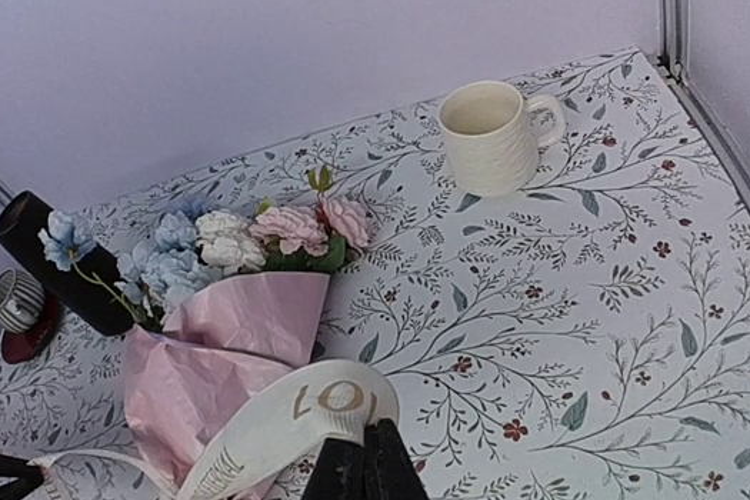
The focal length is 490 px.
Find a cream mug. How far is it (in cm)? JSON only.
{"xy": [492, 145], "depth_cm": 44.9}
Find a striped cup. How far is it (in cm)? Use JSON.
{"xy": [16, 295], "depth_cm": 60.9}
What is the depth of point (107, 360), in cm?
55.0
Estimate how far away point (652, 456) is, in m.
0.27
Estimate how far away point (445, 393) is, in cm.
37.8
